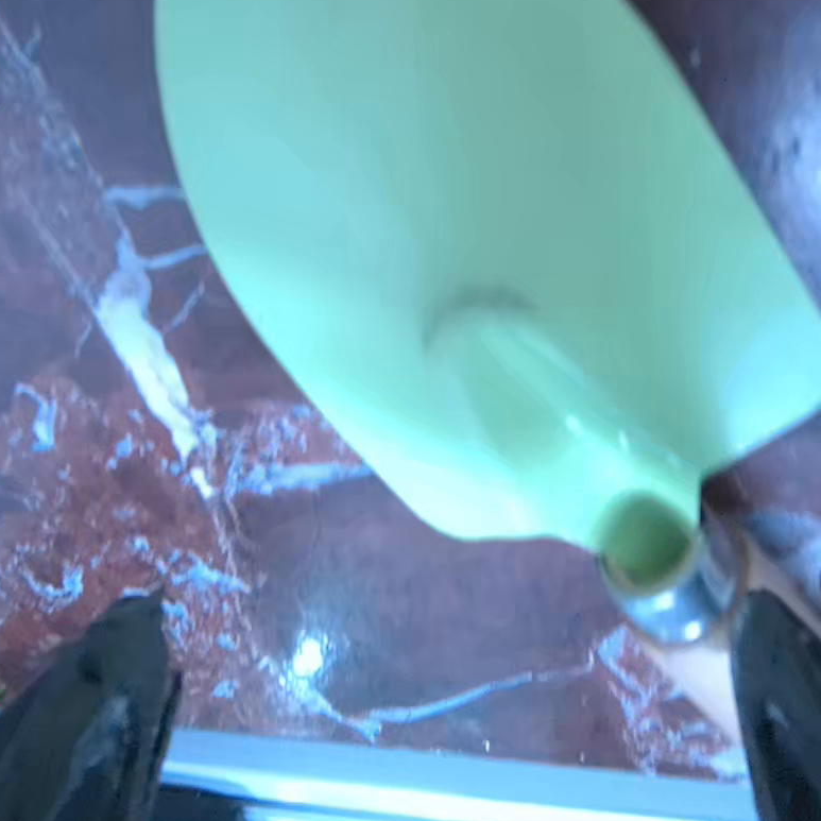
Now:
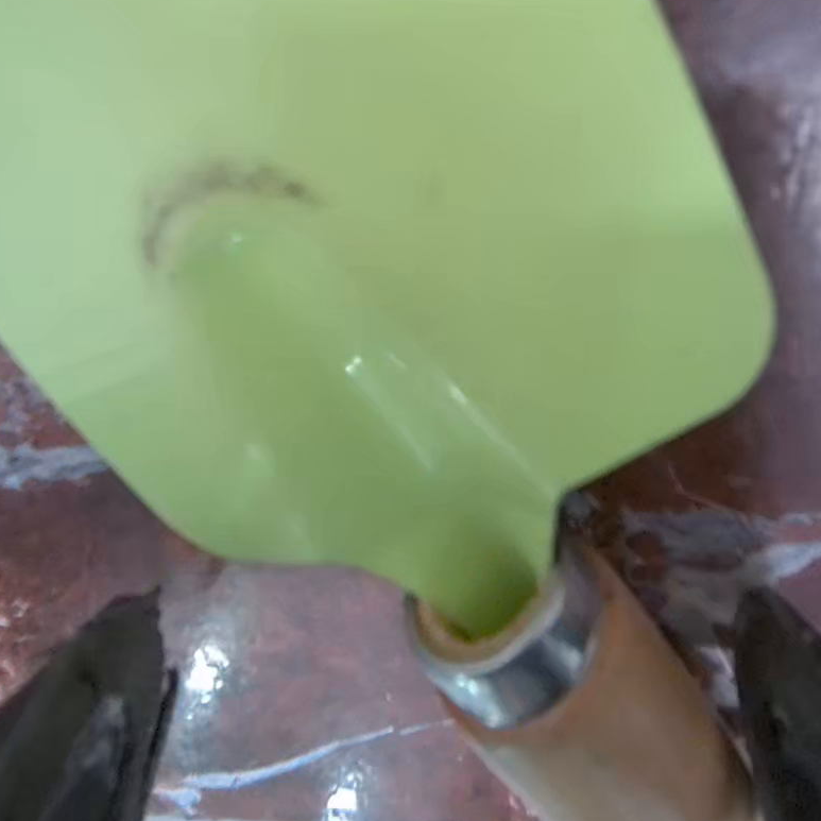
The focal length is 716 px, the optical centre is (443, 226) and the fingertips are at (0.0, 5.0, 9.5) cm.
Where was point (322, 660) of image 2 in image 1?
[479, 621]
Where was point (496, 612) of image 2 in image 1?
[661, 562]
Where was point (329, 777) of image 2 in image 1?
[483, 714]
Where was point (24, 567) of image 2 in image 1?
[268, 549]
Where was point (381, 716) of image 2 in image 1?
[524, 664]
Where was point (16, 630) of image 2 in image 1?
[256, 596]
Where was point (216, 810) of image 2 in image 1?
[392, 739]
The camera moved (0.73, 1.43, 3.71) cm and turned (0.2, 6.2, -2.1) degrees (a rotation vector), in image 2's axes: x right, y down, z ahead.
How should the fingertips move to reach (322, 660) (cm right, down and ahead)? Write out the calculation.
Match in image 1: (479, 621)
Lens distortion: small
With the camera's turn undone = (479, 621) rotated by (-0.2, -6.2, 2.1) degrees = (387, 625)
Shift in x = 387 - 322 = 65 px
Pixels from centre = 387 - 443 = -56 px
Depth = (focal length × move right - pixels from centre × move ahead) / shift = (716 × 0.73 - (-56) × 3.71) / 65 = (522.68 - (-207.76)) / 65 = 730.44 / 65 = 11.2 cm
Right of the camera ≈ -1.9 cm
Down from the camera ≈ 6.4 cm
From the fingertips = (right, down, depth) - fingertips = (-1.9, 6.4, 11.2) - (0.0, 5.0, 9.5) = (-1.9, 1.4, 1.7) cm
If I closed now, would that point be between the fingertips? no
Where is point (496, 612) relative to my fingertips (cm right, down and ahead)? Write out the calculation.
Match in image 1: (661, 562)
Lens distortion: small, but non-square pixels can throw off triangulation
Depth ≈ 8.3 cm
Right of the camera ≈ 0.6 cm
Down from the camera ≈ 4.2 cm
From the fingertips = (right, down, depth) - fingertips = (0.6, 4.2, 8.3) - (0.0, 5.0, 9.5) = (0.6, -0.8, -1.2) cm
If I closed now, would that point be between the fingertips? maybe
